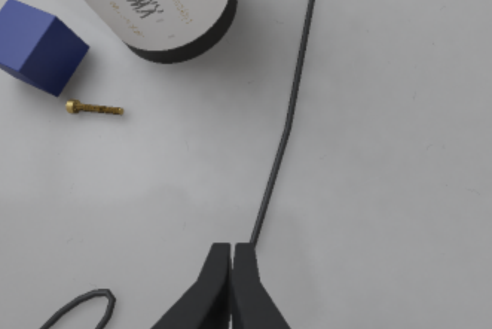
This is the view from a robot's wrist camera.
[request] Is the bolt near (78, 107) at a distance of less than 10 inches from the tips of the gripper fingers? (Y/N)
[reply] Y
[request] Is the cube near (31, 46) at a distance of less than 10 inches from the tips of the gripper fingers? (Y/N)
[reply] Y
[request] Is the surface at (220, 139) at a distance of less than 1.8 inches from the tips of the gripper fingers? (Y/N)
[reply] N
